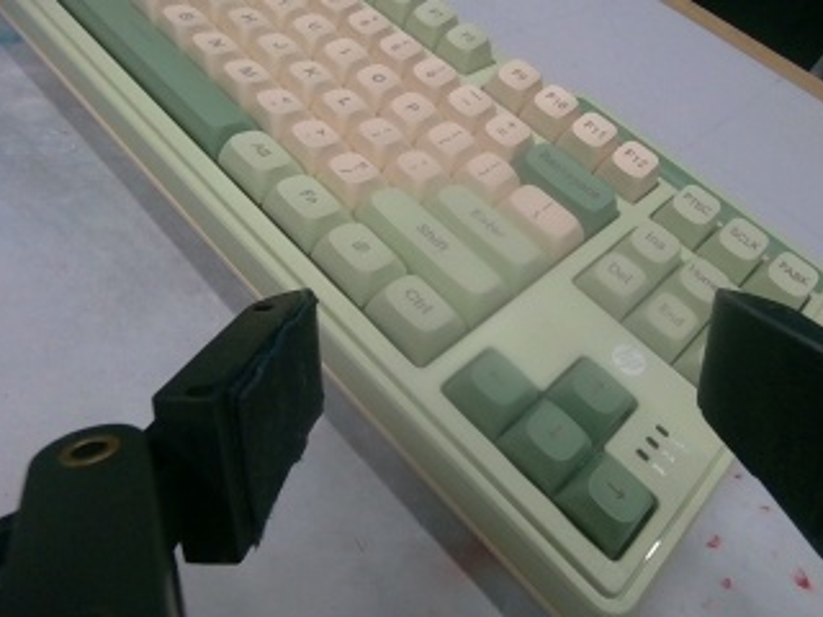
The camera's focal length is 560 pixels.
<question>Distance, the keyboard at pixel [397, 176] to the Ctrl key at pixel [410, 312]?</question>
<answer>5.4 cm</answer>
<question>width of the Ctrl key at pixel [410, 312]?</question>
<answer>2.2 cm</answer>
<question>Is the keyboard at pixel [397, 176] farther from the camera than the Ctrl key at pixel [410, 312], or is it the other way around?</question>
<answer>the keyboard</answer>
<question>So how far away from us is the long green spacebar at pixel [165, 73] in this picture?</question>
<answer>18.1 cm</answer>
